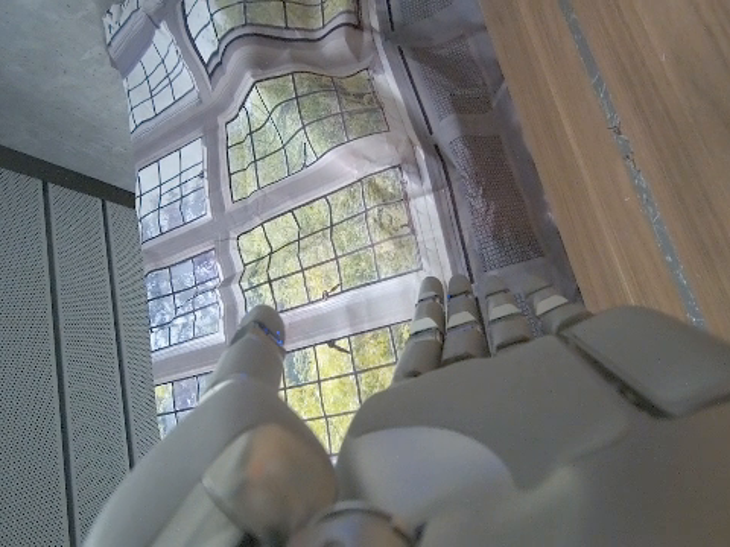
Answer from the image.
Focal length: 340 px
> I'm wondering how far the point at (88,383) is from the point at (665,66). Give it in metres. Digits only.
1.647
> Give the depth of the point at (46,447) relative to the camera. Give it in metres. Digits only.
1.136
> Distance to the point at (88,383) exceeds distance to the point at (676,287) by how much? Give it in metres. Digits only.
1.052
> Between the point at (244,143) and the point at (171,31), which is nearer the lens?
point at (244,143)
